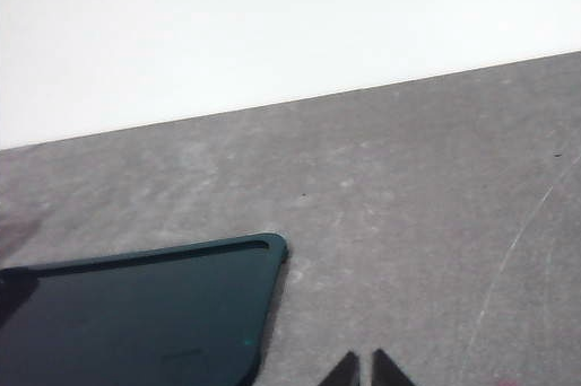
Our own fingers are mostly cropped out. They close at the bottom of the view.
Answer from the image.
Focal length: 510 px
Prompt: distance gripper fingertips→the dark tray at 128,326?
Response: 0.268 metres from the fingertips.

